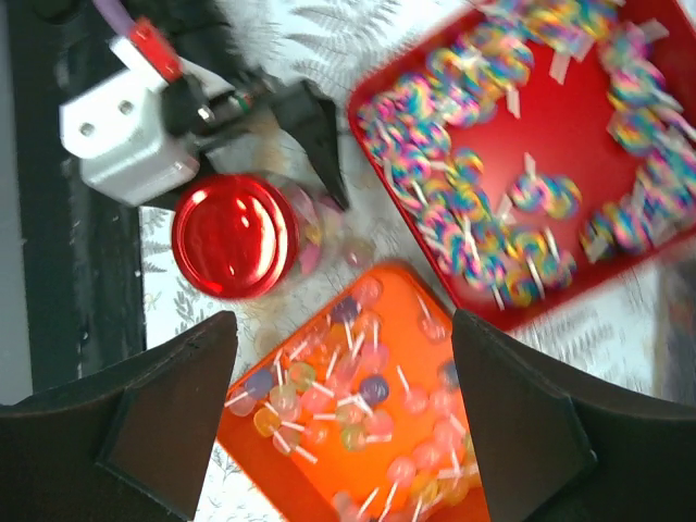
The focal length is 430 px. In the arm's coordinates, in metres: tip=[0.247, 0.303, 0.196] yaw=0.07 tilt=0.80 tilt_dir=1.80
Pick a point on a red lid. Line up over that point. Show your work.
Red lid: at (235, 231)
Going straight down, the gripper lands at: (386, 272)
Error right in the picture ≈ -0.061 m
Error up in the picture ≈ 0.031 m
Picture right, in the arm's axes = (cos(yaw), sin(yaw)) = (cos(0.07), sin(0.07)) = (0.998, 0.070)
Picture up, in the arm's axes = (-sin(yaw), cos(yaw)) = (-0.070, 0.998)
Move = error right × picture right + error up × picture up = -0.061 × (0.998, 0.070) + 0.031 × (-0.070, 0.998) = (-0.063, 0.027) m
Target = tip + move = (0.247, 0.303) + (-0.063, 0.027) = (0.184, 0.330) m
Distance to move = √((-0.063)² + 0.027²) = 0.069 m
Lined up already (within 0.02 m)? 0.069 ≥ 0.02, so no
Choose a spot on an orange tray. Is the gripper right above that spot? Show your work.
Orange tray: at (298, 486)
Going straight down, the gripper lands at: (386, 272)
Error right in the picture ≈ -0.068 m
Error up in the picture ≈ -0.174 m
Picture right, in the arm's axes = (cos(yaw), sin(yaw)) = (cos(0.07), sin(0.07)) = (0.998, 0.070)
Picture up, in the arm's axes = (-sin(yaw), cos(yaw)) = (-0.070, 0.998)
Move = error right × picture right + error up × picture up = -0.068 × (0.998, 0.070) + (-0.174) × (-0.070, 0.998) = (-0.056, -0.178) m
Target = tip + move = (0.247, 0.303) + (-0.056, -0.178) = (0.191, 0.125) m
Distance to move = √((-0.056)² + (-0.178)²) = 0.187 m
Lined up (within 0.02 m)? 0.187 ≥ 0.02, so no
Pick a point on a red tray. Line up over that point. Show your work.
Red tray: at (561, 127)
Going straight down, the gripper lands at: (386, 272)
Error right in the picture ≈ 0.120 m
Error up in the picture ≈ 0.102 m
Picture right, in the arm's axes = (cos(yaw), sin(yaw)) = (cos(0.07), sin(0.07)) = (0.998, 0.070)
Picture up, in the arm's axes = (-sin(yaw), cos(yaw)) = (-0.070, 0.998)
Move = error right × picture right + error up × picture up = 0.120 × (0.998, 0.070) + 0.102 × (-0.070, 0.998) = (0.113, 0.110) m
Target = tip + move = (0.247, 0.303) + (0.113, 0.110) = (0.360, 0.413) m
Distance to move = √(0.113² + 0.110²) = 0.158 m
Lined up already (within 0.02 m)? 0.158 ≥ 0.02, so no
